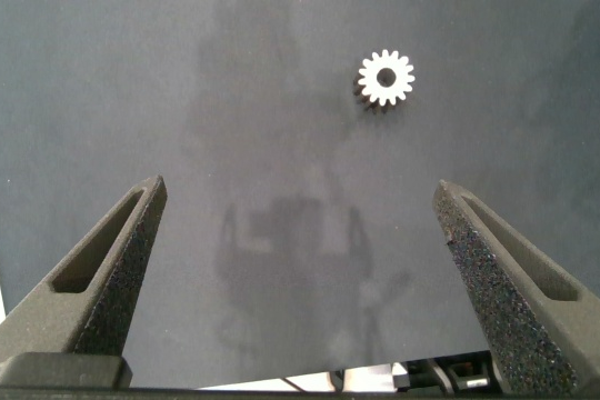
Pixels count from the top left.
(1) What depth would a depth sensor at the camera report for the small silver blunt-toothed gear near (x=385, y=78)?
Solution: 287 millimetres
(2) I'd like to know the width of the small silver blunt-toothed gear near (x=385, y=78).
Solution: 44 millimetres
